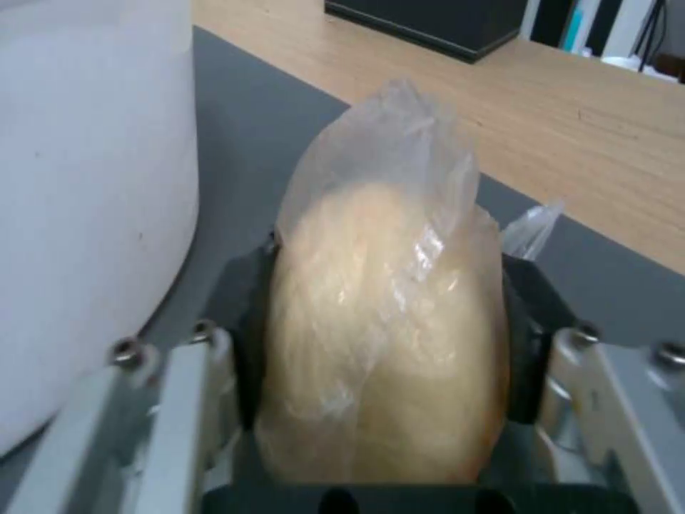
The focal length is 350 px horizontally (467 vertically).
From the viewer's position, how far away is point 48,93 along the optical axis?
0.234 feet

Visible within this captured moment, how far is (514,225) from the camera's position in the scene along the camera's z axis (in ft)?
0.577

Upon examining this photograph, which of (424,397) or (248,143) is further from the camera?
(248,143)

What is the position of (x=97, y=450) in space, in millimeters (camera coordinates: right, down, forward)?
(-44, 26, 61)

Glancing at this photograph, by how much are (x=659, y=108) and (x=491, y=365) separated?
0.318 m

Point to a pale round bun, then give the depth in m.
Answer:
(385,322), 0.085 m

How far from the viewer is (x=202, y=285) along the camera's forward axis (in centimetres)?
14.8

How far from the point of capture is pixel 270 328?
98 mm

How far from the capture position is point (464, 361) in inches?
3.36

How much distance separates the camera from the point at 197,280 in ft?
0.494

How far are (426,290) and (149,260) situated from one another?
9.6cm

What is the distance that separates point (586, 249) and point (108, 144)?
0.199 metres

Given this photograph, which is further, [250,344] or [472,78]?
[472,78]

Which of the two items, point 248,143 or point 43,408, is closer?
point 43,408

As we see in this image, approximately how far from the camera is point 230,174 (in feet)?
0.658

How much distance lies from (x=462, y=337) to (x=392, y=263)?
22 millimetres

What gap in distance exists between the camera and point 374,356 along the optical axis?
8.4cm

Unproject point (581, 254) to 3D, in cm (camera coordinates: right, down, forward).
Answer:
(11.5, 0.0, 16.9)
